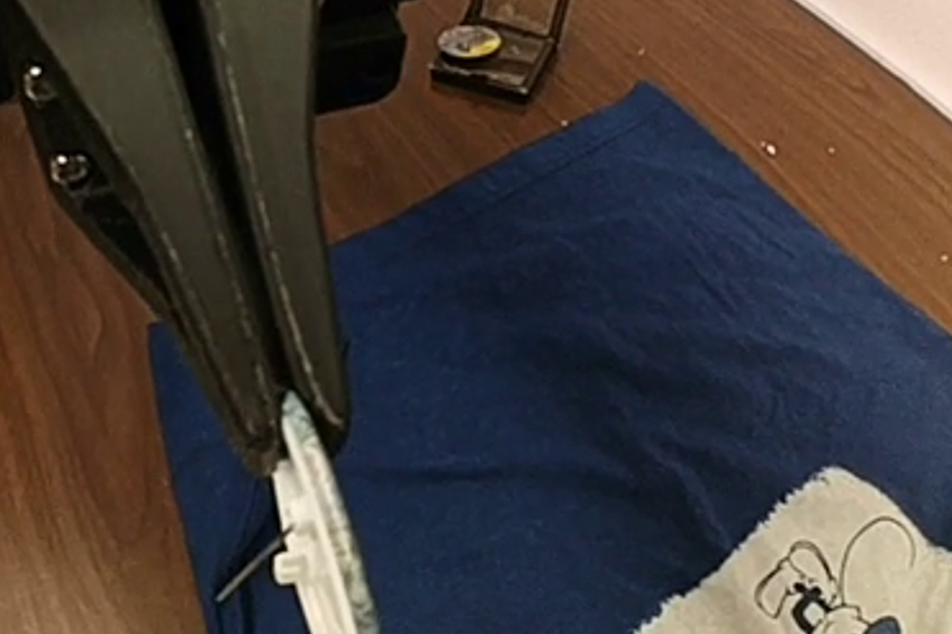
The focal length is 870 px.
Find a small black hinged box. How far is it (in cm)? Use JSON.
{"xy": [496, 55], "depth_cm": 59.2}
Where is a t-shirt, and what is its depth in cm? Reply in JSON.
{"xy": [812, 576], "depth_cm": 33.3}
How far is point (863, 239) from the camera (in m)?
0.475
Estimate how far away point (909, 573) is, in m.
0.326
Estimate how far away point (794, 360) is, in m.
0.414
